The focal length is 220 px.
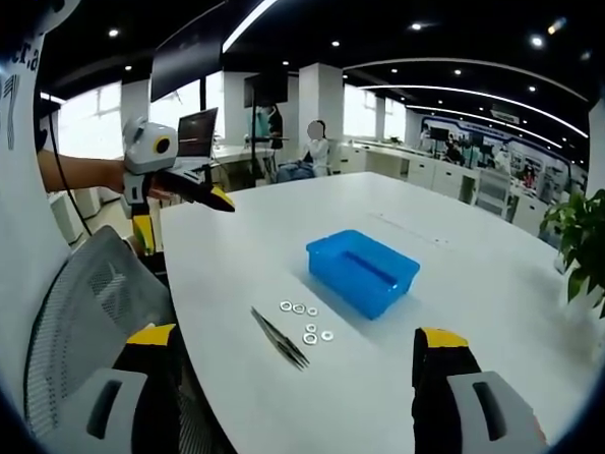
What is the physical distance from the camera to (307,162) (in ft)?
8.51

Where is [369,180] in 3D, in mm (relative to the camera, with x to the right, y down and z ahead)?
(355, -247, 1086)

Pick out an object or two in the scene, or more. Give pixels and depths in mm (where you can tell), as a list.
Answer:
- container (362, 267): 393 mm
- grey mesh chair (95, 299)

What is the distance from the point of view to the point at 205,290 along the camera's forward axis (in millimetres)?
323

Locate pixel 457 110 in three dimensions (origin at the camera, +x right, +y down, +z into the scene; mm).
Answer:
(4316, -3300, 4194)

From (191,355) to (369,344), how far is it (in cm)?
22.9

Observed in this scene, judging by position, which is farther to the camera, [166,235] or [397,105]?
[397,105]

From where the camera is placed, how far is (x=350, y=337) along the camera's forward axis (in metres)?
0.25

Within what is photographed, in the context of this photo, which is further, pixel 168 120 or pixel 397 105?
pixel 397 105

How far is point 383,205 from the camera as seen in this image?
28.66 inches

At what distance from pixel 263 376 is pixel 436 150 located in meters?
5.13

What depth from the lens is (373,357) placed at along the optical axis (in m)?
0.22

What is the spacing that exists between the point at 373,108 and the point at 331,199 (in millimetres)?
5482

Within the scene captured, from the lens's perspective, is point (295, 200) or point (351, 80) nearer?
point (295, 200)

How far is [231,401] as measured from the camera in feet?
0.53

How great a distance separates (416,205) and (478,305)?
543mm

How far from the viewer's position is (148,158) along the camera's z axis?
0.22 meters

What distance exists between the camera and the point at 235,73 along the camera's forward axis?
3.46 meters
